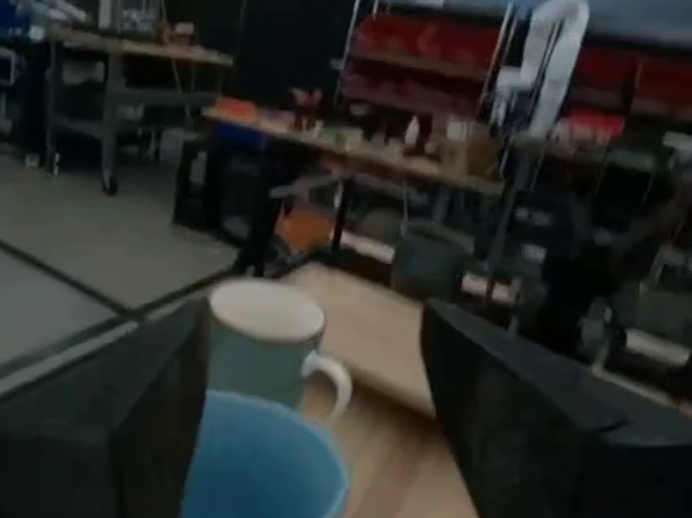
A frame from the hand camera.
Prompt: Suppose a sound pulse were emitted from the camera. Which would it hit later, the light blue mug at (266, 471) or the teal mug at (266, 320)?
Response: the teal mug

Prompt: Does the teal mug at (266, 320) fall short of being as far from the camera as the light blue mug at (266, 471)?
Response: no

